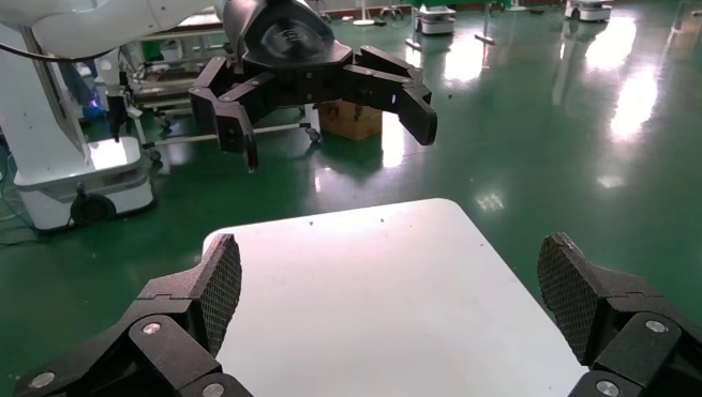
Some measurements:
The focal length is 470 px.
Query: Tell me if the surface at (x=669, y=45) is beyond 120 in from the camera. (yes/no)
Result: Yes.
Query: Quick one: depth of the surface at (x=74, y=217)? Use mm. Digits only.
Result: 2159
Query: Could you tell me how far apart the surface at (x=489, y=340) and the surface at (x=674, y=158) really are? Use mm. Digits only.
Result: 2270
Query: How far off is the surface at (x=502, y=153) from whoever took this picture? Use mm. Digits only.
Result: 2543
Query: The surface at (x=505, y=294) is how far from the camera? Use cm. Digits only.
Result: 79.5
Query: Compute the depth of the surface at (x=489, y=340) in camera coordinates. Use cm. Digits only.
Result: 71.0
